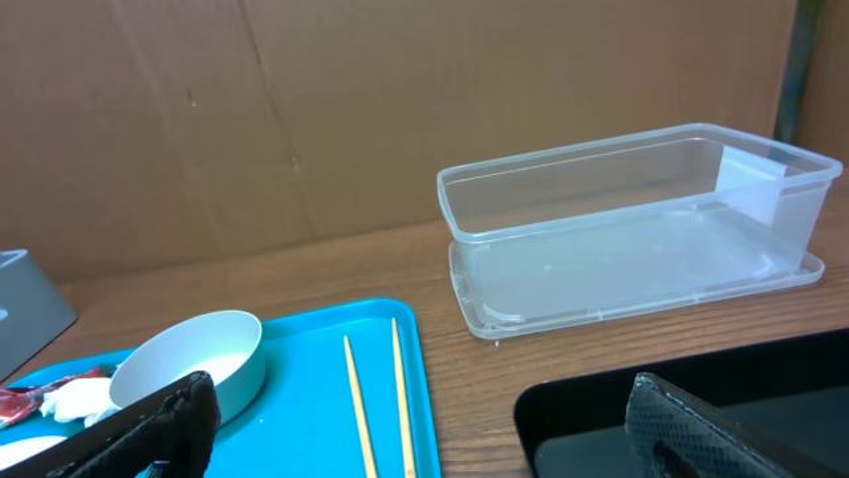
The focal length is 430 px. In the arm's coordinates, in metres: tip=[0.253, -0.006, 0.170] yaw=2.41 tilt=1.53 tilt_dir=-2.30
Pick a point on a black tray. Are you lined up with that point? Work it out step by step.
Black tray: at (776, 383)
Spot straight below the gripper: below the picture
Offset right in the picture ≈ 0.203 m
Offset up in the picture ≈ 0.136 m
Picture right, in the arm's axes = (cos(yaw), sin(yaw)) = (cos(2.41), sin(2.41)) = (-0.744, 0.668)
Picture up, in the arm's axes = (-sin(yaw), cos(yaw)) = (-0.668, -0.744)
Move = offset right × picture right + offset up × picture up = 0.203 × (-0.744, 0.668) + 0.136 × (-0.668, -0.744) = (-0.242, 0.034) m
Goal = tip + move = (0.253, -0.006) + (-0.242, 0.034) = (0.011, 0.028) m
Length of the move = √((-0.242)² + 0.034²) = 0.244 m
Lined up (within 0.02 m)? 0.244 ≥ 0.02, so no
